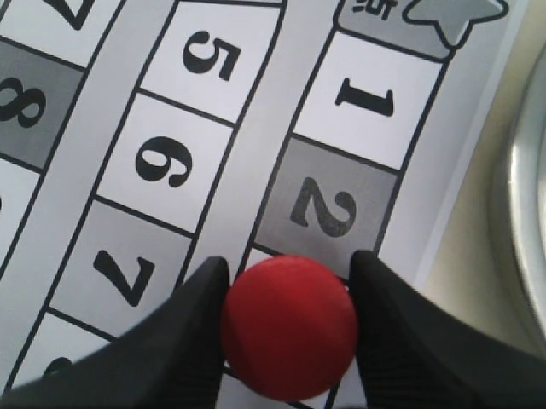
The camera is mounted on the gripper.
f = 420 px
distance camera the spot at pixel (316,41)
171mm or so.
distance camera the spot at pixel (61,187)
172mm or so.
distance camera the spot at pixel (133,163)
171mm or so.
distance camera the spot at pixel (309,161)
164mm or so.
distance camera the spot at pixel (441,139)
160mm or so.
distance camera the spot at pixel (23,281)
167mm or so.
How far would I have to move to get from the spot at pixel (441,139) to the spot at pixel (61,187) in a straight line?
~151mm
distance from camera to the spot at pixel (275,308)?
103mm.
